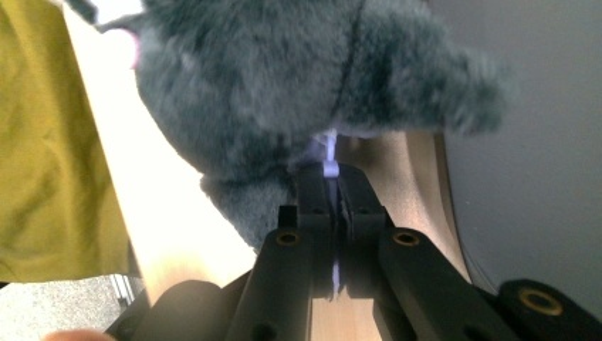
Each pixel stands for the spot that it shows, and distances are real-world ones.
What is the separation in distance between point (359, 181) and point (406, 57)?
0.035 metres

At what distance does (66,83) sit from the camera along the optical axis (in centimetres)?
18.3

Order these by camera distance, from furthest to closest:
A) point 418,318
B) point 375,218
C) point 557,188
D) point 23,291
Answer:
point 23,291, point 557,188, point 375,218, point 418,318

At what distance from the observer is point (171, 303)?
0.057 meters

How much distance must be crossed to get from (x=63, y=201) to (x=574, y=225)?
278 mm

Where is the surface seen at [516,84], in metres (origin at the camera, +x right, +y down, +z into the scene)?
(0.065, -0.026, 0.092)

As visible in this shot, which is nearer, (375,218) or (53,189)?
(375,218)

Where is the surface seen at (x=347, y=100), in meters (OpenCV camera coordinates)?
(0.012, -0.018, 0.079)

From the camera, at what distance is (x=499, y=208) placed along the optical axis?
105mm

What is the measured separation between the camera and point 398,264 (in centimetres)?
6.2

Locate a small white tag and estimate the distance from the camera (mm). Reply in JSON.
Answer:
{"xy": [330, 169], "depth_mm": 96}

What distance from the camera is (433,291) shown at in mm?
54

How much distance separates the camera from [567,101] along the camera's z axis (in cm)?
9.1

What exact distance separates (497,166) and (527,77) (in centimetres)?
2.9

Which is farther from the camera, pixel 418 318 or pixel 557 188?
pixel 557 188

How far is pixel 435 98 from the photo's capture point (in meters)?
0.075

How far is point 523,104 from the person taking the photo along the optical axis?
0.309 feet

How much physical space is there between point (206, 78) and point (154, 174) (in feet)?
0.265
